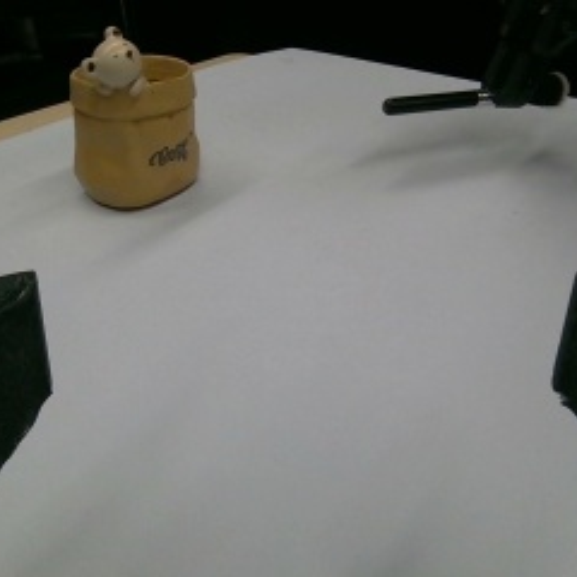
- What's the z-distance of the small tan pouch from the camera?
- That's 30.9 centimetres.
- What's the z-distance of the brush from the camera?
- That's 37.2 centimetres.
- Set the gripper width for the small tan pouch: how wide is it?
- Just about 7.2 centimetres.
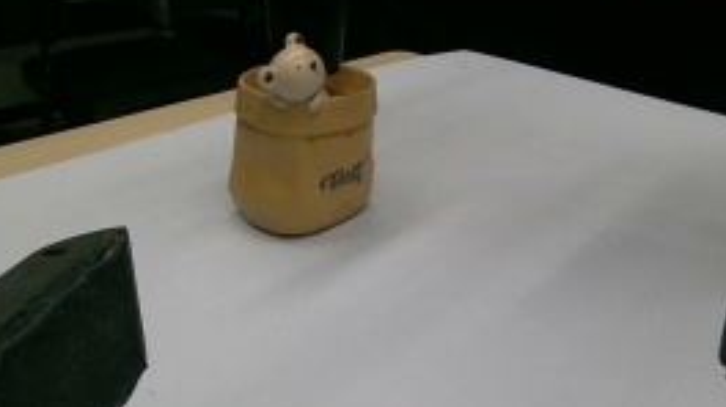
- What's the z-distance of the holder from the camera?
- That's 31.0 centimetres.
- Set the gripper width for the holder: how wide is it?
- Just about 7.4 centimetres.
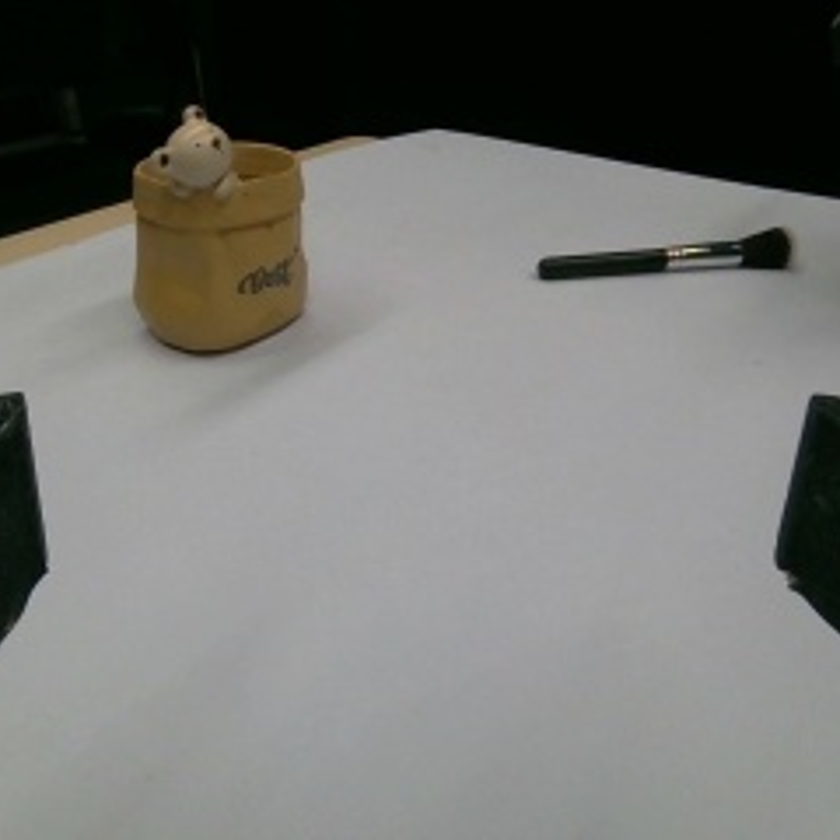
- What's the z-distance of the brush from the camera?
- That's 42.6 centimetres.
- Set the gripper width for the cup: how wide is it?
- Just about 7.2 centimetres.
